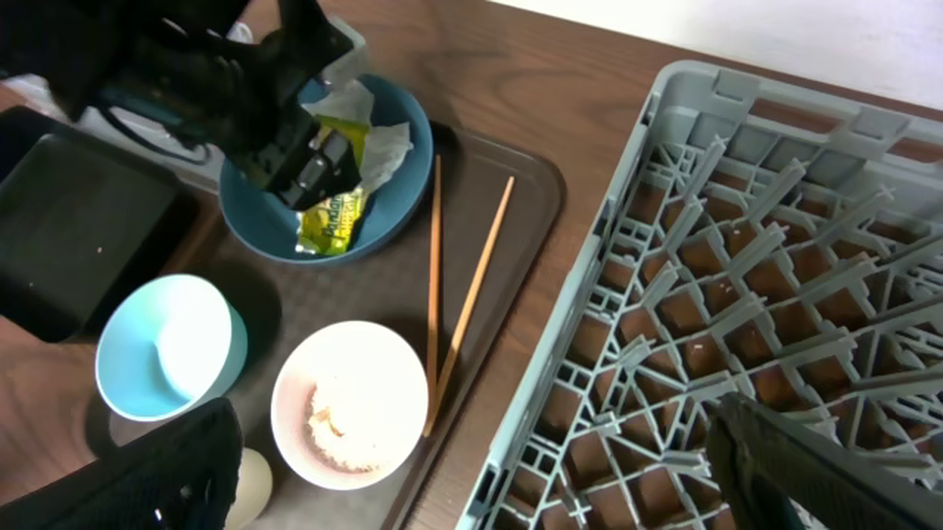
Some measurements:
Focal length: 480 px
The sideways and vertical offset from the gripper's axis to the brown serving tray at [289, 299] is 17 cm left and 14 cm down.
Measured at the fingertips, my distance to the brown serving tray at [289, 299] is 38 cm.
